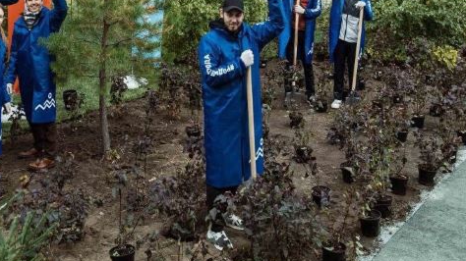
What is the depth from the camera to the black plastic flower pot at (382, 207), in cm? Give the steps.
Edge pixels: (384, 193), (384, 218)
Real size parallel to the image plane ~ 23.1 cm
Size in pixels = 218 - 193 = 25 px
Focal length ~ 600 px
Distance = focal length * real size / size in pixels = 600 * 23.1 / 25 = 554.4 cm
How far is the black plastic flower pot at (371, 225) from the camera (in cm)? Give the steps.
Edge pixels: (373, 209), (372, 238)
Real size parallel to the image plane ~ 25.7 cm
Size in pixels = sqrt((373 - 372)**2 + (238 - 209)**2) = 29 px
Distance = focal length * real size / size in pixels = 600 * 25.7 / 29 = 531.7 cm
